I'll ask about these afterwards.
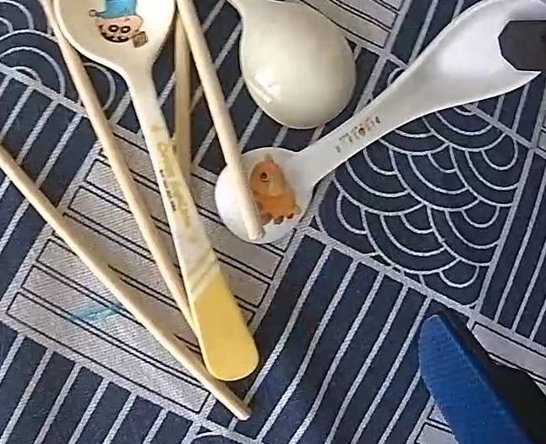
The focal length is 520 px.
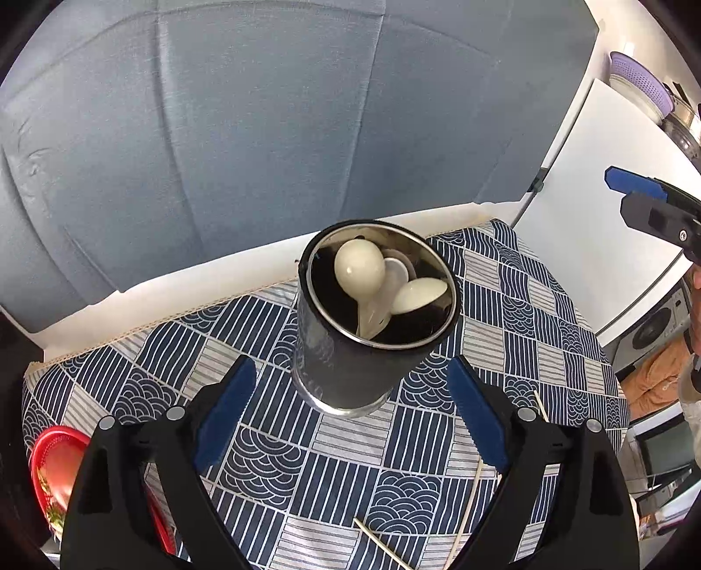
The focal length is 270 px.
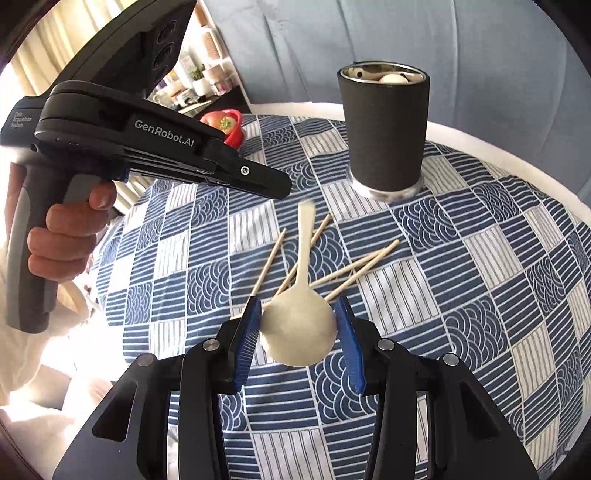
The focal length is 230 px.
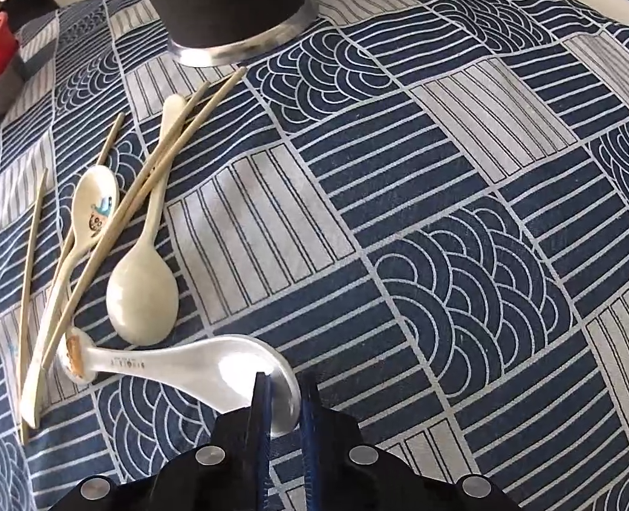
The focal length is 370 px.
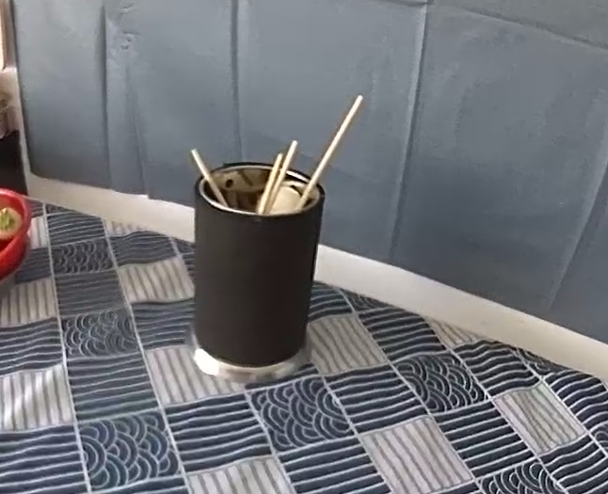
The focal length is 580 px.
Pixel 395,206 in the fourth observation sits 0.165 m from the camera.
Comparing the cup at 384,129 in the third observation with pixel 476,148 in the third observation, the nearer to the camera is the cup at 384,129 in the third observation.
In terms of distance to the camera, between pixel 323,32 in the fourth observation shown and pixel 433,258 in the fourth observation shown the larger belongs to pixel 323,32 in the fourth observation shown.
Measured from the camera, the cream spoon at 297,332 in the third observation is 0.111 m away.
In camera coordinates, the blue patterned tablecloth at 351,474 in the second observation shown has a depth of 0.220 m.
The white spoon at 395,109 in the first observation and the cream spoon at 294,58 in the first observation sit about 0.042 m from each other.
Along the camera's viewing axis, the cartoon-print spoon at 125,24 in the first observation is 0.170 m out.
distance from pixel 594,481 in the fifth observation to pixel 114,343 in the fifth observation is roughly 0.468 m
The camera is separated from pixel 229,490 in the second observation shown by 0.184 m.
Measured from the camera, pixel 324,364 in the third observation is 0.201 m away.
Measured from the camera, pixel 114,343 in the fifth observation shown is 0.523 m away.
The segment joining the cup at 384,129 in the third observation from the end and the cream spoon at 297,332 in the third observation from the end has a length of 0.213 m.
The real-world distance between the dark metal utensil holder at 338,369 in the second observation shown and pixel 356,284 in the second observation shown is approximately 0.065 m.
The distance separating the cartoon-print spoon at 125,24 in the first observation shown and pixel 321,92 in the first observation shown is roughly 0.074 m.
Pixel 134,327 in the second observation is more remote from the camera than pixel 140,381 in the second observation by 0.036 m.
